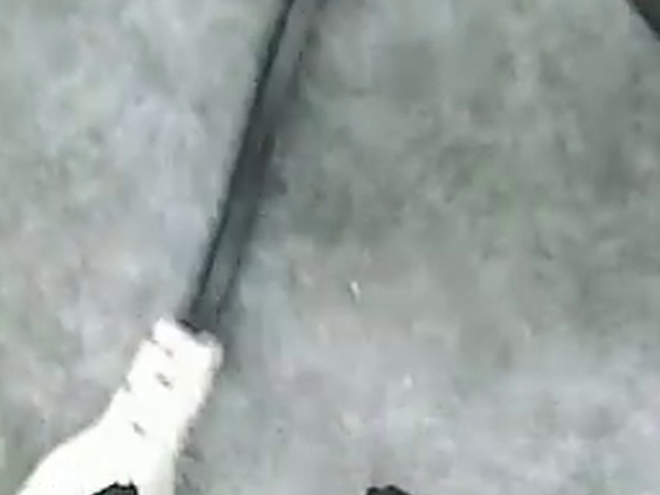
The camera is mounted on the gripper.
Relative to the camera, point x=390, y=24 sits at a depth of 159 millimeters.
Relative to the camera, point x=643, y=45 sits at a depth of 162 millimeters.
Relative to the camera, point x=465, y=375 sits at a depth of 171 millimeters.
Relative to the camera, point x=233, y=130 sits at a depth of 161 millimeters.
